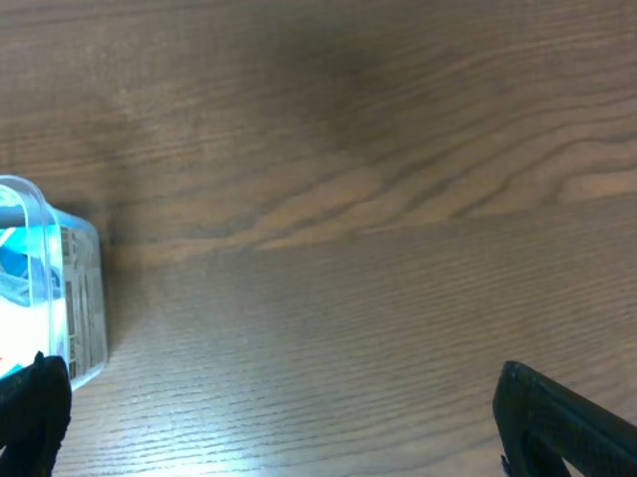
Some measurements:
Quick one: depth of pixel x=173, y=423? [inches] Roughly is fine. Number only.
11

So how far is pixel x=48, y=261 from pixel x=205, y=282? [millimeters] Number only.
108

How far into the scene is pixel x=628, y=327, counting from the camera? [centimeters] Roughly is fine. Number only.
32

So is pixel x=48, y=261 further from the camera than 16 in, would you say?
No.

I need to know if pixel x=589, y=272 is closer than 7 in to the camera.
No.

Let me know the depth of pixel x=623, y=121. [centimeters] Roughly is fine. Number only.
34

